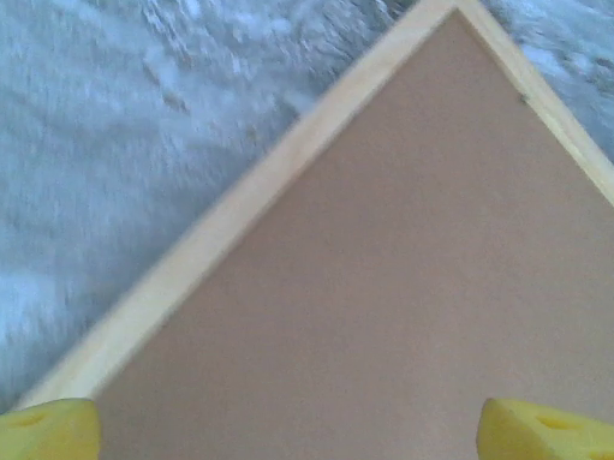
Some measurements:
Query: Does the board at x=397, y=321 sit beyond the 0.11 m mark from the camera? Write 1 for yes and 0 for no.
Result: 1
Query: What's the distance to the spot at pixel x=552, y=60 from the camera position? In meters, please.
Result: 0.289 m
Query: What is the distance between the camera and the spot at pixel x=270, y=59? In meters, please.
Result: 0.214 m
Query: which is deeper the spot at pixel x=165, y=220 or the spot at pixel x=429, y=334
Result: The spot at pixel x=429, y=334
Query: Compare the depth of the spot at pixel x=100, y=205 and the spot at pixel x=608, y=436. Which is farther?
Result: The spot at pixel x=100, y=205
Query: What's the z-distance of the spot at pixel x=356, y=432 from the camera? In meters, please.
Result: 0.198 m
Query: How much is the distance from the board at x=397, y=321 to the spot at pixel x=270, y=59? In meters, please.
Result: 0.132 m
